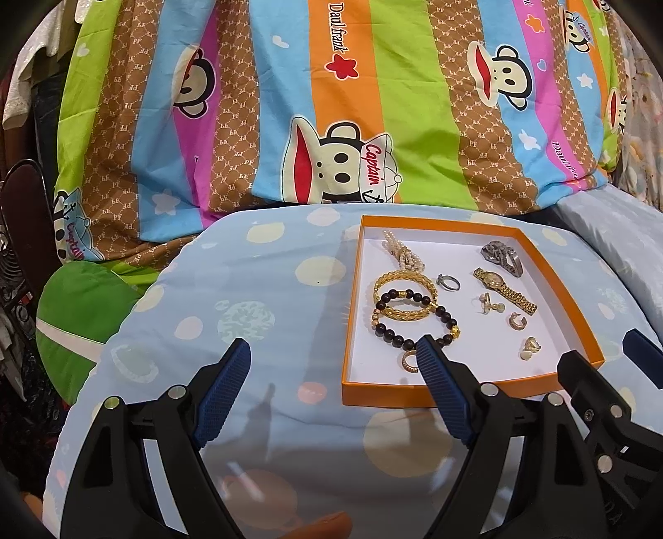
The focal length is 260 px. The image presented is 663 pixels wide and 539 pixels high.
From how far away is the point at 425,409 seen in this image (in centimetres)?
13.7

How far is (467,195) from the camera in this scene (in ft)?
1.38

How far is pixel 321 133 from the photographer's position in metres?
0.40

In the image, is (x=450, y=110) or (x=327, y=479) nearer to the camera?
(x=327, y=479)

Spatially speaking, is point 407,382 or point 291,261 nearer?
point 407,382

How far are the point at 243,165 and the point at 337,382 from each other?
1.425 feet

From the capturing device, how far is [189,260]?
0.949ft

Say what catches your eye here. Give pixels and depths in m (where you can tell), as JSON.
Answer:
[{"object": "orange tray", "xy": [402, 396], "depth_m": 0.131}, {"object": "green cushion", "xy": [79, 315]}]

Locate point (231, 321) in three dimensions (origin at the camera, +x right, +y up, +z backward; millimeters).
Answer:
(-87, -45, -208)

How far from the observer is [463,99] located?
1.296 feet

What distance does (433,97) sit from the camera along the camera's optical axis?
39.4cm

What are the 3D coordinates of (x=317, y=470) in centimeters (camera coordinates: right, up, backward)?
(-0.8, -11.5, -11.2)

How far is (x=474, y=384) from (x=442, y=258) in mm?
210

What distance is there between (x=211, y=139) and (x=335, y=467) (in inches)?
22.98

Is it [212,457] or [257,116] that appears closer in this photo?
[212,457]

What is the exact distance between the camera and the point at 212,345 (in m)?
0.19

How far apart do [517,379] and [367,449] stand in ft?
0.33

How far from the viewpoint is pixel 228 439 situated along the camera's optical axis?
12.6 cm
